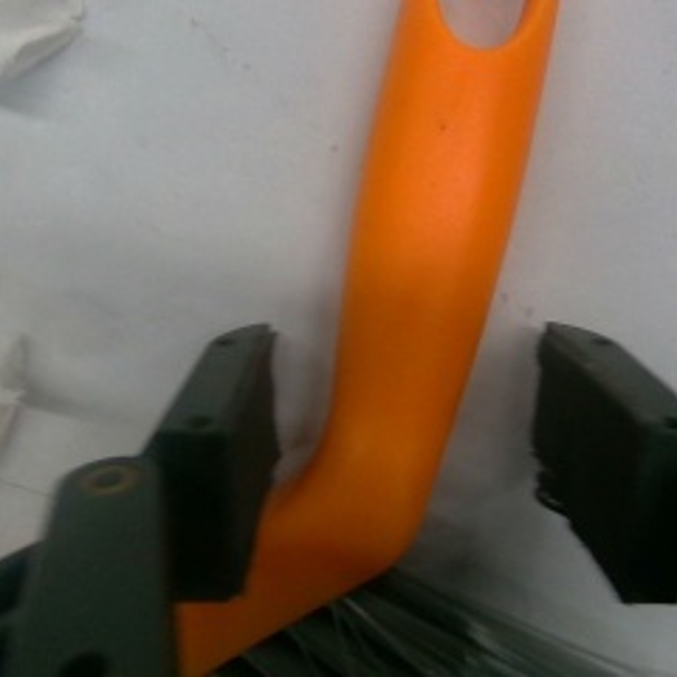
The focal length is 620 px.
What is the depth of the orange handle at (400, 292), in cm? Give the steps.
Actual span: about 8.7 cm
Edges: (277, 627), (491, 48)
Apparent span = sqrt((491 - 277)^2 + (627 - 48)^2) = 617 px
Distance = focal length * actual span / apparent span = 620 * 8.7 / 617 = 8.7 cm
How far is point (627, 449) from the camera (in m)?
0.067
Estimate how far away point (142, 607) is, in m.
0.047
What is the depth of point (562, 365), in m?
0.082
